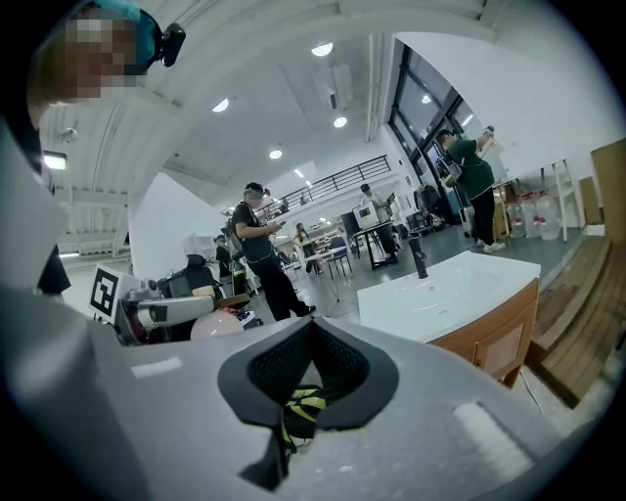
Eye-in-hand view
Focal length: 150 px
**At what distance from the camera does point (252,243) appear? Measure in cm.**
About 138.1 centimeters.

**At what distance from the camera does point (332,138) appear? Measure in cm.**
About 566.9 centimeters.

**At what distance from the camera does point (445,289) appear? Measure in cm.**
About 41.5 centimeters.

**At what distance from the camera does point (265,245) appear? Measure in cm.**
About 144.0 centimeters.

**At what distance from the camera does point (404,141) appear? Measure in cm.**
About 409.1 centimeters.

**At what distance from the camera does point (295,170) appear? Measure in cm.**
About 684.5 centimeters.

